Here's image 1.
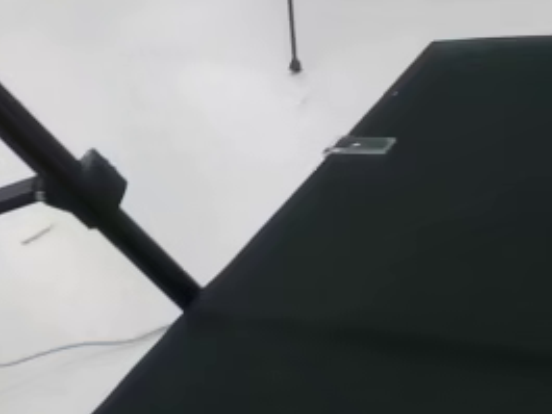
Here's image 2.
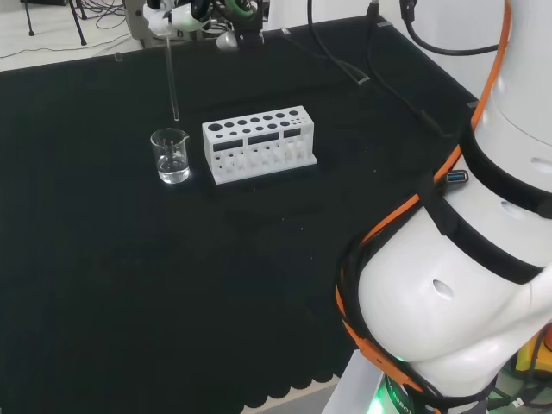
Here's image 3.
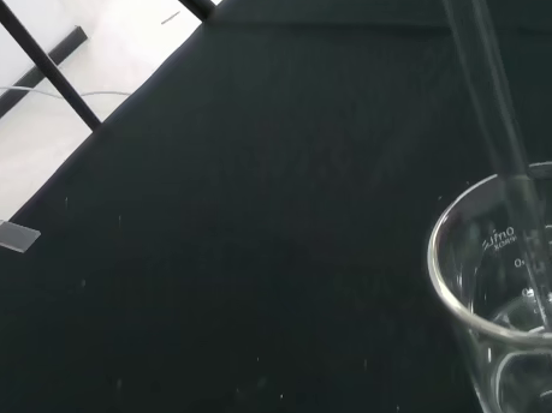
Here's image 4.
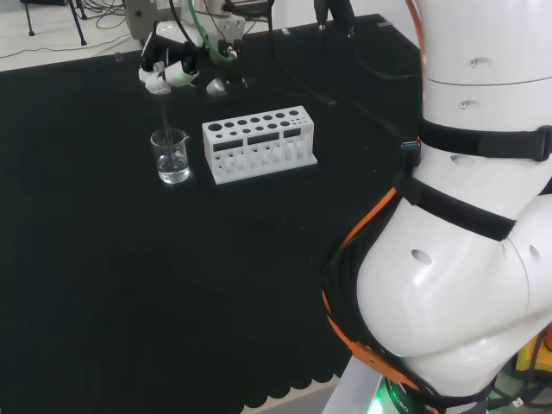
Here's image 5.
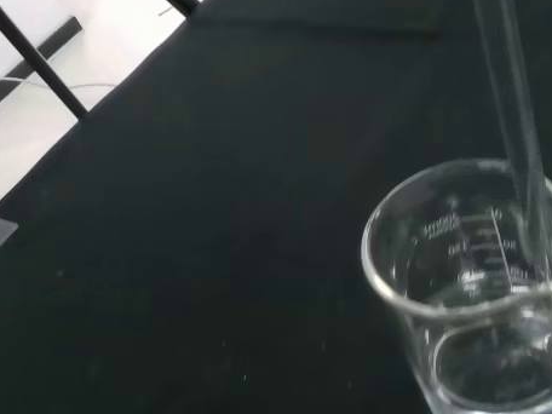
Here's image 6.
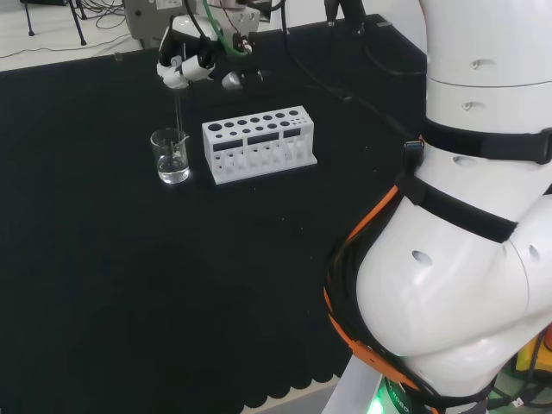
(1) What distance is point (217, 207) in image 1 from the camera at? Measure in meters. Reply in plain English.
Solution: The depth is 2.35 metres.
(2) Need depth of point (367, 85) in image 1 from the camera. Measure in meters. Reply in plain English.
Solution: About 2.60 metres from the camera.
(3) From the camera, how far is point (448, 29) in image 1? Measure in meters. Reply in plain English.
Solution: The depth is 2.73 metres.
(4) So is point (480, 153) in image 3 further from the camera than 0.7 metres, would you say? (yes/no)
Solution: no
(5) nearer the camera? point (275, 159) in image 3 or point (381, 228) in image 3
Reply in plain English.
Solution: Point (381, 228) in image 3, I think.
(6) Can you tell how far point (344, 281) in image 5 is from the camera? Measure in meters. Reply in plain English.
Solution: Around 0.37 metres.
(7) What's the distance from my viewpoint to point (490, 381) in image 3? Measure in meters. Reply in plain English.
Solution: It's roughly 0.25 metres from the lens.
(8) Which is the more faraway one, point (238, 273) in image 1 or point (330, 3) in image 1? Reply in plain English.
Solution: I think point (330, 3) in image 1.
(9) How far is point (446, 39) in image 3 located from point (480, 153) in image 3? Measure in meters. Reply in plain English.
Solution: Estimated: 0.11 metres.
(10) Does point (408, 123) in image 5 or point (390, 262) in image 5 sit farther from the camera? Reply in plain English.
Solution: Point (408, 123) in image 5 lies farther out.
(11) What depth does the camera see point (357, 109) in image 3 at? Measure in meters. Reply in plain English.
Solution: 0.45 metres, roughly.
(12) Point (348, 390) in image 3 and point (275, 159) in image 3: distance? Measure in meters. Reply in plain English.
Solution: Looks like 0.17 metres.
